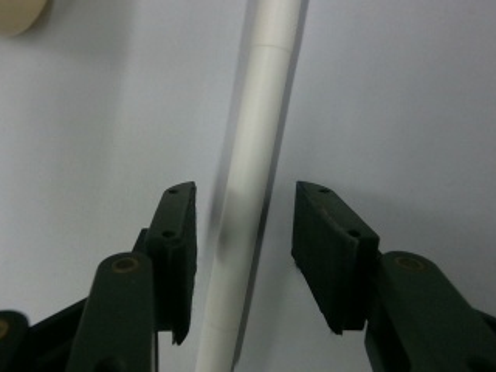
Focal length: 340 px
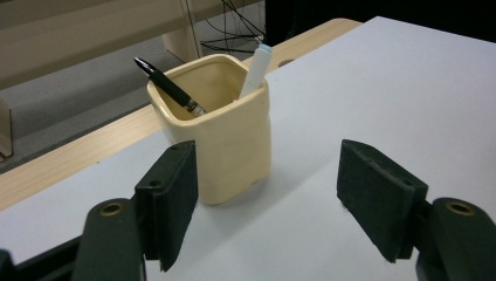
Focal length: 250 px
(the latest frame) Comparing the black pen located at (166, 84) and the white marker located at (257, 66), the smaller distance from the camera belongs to the white marker.
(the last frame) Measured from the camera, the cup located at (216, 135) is eighteen centimetres away.
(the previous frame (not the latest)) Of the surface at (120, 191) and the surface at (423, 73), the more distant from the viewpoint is the surface at (120, 191).
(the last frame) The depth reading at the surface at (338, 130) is thirty-two centimetres.
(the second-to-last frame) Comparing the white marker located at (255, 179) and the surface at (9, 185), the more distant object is the surface at (9, 185).
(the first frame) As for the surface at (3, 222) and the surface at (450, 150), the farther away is the surface at (3, 222).
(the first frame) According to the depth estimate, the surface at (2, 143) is fourteen centimetres from the camera.
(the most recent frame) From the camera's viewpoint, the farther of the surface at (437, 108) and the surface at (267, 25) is the surface at (267, 25).
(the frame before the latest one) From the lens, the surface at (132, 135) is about thirteen centimetres away.
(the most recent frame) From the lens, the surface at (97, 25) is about one hundred twenty-seven centimetres away.
